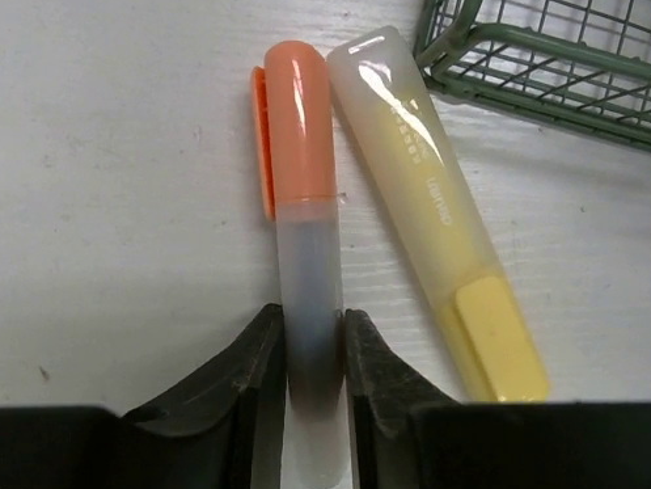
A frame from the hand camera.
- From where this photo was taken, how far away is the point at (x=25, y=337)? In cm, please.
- About 14.7cm from the camera.
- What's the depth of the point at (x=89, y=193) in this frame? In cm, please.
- 14.6cm from the camera.
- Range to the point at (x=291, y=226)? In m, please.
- The point at (x=291, y=226) sits about 0.124m away.
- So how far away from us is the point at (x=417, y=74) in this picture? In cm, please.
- It's 14.4cm away.
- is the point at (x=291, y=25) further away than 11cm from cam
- yep
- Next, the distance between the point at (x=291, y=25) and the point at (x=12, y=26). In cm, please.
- Just about 7.6cm.
